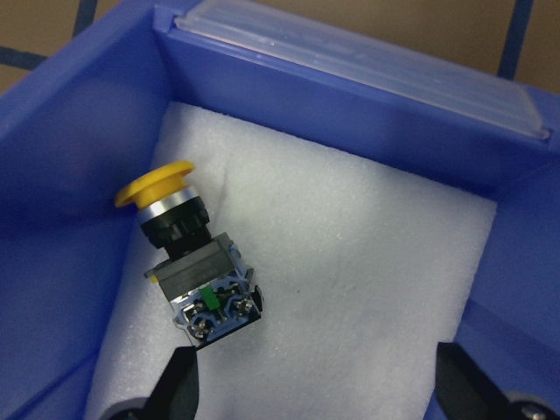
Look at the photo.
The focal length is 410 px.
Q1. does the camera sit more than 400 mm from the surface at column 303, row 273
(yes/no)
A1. No.

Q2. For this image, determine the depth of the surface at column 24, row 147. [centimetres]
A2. 13.0 cm.

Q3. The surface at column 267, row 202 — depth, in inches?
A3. 8.8 in.

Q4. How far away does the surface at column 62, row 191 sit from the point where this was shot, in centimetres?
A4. 15.7 cm.

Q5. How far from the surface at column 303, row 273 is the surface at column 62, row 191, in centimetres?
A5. 12.5 cm.

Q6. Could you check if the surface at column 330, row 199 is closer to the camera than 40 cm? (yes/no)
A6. Yes.

